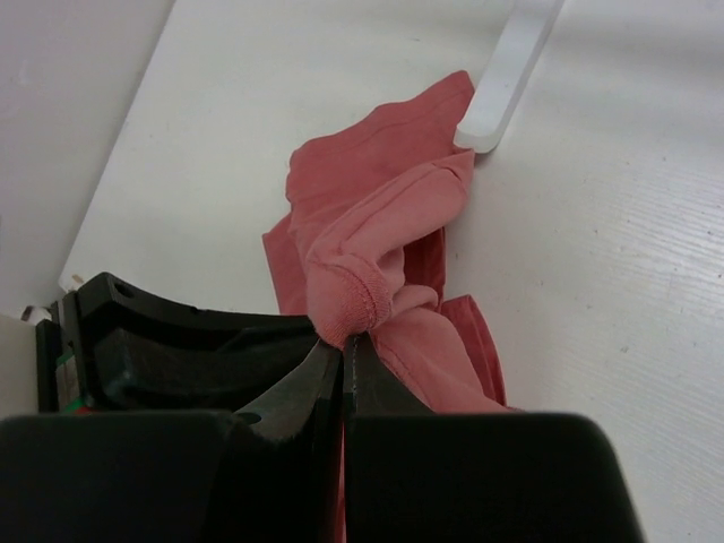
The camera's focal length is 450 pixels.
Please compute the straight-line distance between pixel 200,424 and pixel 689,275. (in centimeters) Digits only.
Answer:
32.9
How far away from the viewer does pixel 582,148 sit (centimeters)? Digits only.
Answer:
32.2
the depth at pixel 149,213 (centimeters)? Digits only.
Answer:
55.5
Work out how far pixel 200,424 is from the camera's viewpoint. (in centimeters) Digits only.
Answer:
3.4
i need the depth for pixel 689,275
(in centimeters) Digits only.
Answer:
28.0
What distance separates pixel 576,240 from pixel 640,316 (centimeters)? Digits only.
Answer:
6.5
